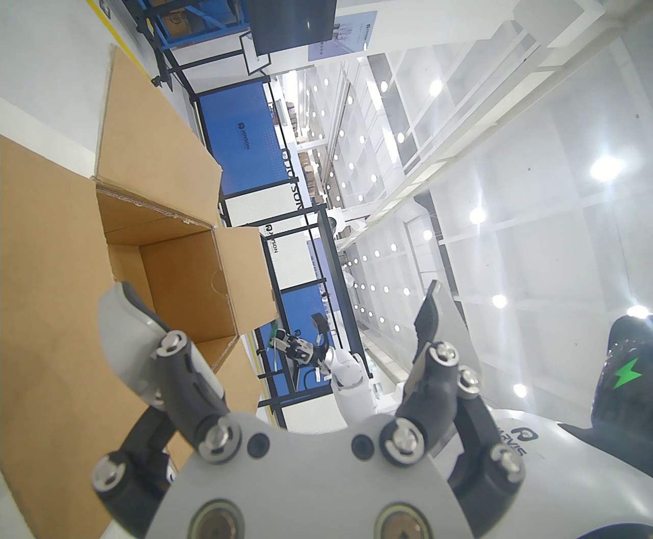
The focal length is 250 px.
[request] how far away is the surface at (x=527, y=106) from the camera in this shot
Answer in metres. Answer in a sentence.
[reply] Seen from the camera, the surface at (x=527, y=106) lies at a depth of 3.260 metres.
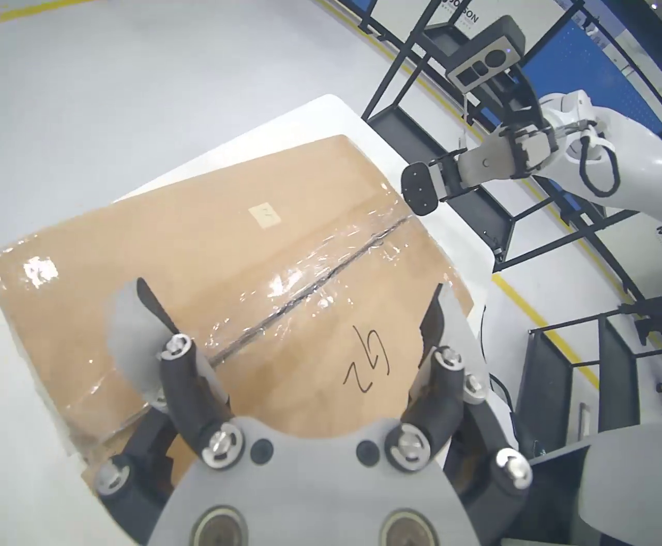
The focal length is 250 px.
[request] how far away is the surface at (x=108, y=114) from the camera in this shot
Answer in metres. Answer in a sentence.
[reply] Seen from the camera, the surface at (x=108, y=114) lies at a depth of 1.001 metres.
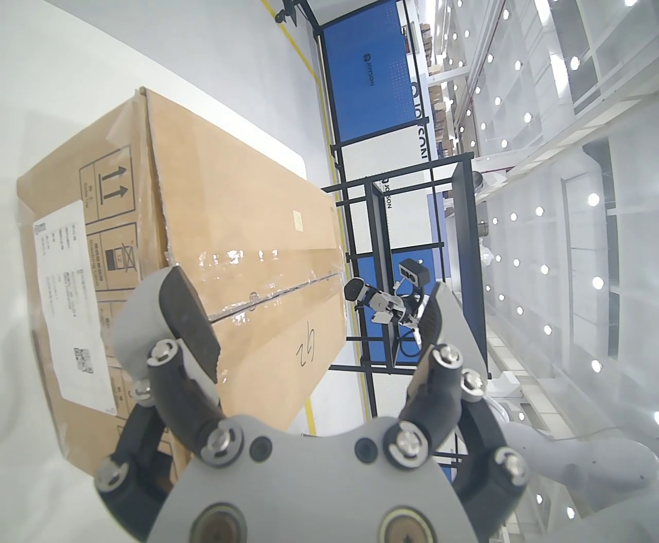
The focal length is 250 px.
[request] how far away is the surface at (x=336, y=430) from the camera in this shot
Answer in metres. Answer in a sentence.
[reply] Seen from the camera, the surface at (x=336, y=430) lies at a depth of 2.296 metres.
